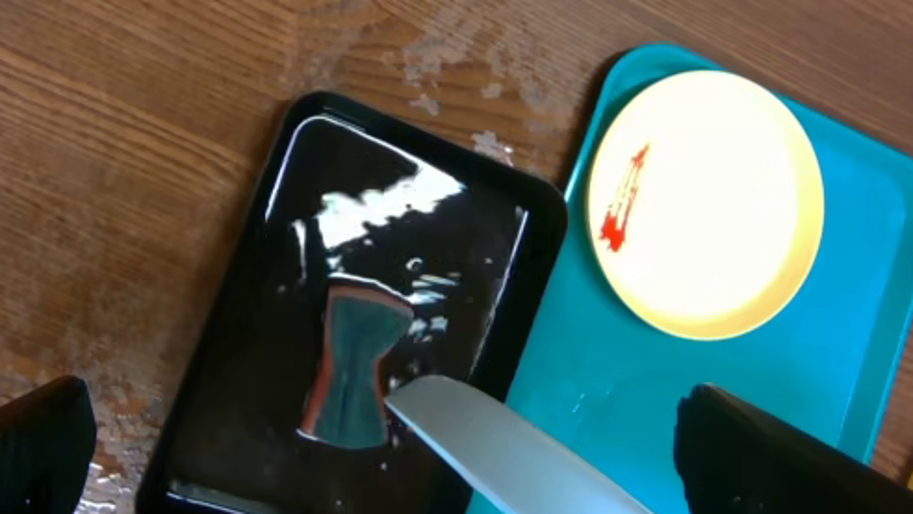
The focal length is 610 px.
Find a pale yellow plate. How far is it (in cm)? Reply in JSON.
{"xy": [704, 190], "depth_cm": 43.8}
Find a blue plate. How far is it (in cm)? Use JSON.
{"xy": [609, 372], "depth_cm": 42.4}
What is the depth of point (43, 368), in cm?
35.2
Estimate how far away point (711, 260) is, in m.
0.438
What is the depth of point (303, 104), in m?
0.374
